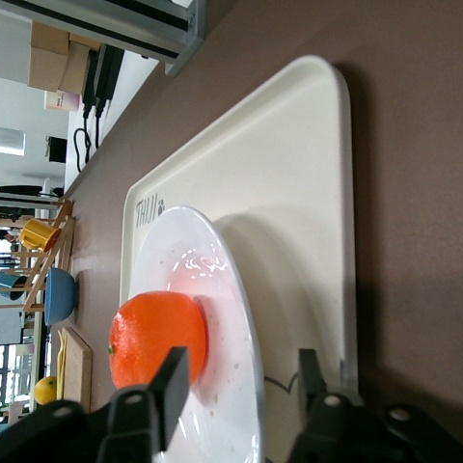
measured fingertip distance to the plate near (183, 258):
12.7cm
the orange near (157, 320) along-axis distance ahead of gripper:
7.5cm
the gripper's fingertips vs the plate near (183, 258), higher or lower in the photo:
lower
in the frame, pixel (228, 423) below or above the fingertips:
below
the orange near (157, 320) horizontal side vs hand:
left
